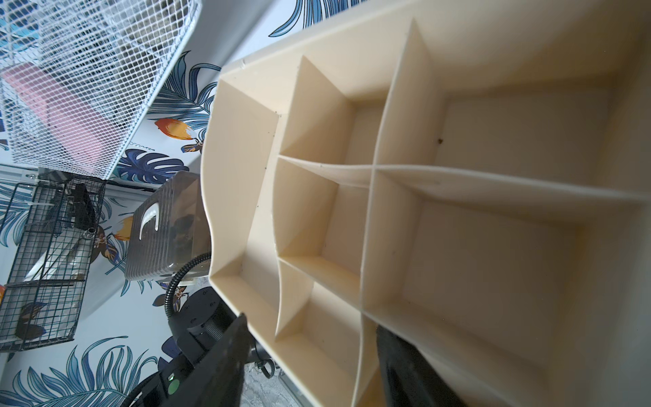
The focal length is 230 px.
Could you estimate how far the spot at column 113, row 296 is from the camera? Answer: 26.0 inches
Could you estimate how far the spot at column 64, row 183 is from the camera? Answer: 22.3 inches
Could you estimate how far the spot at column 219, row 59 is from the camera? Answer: 14.6 inches
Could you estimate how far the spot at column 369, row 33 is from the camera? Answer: 3.8 inches
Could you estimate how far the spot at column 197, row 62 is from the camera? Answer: 14.7 inches
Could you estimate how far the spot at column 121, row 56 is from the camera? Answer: 7.9 inches
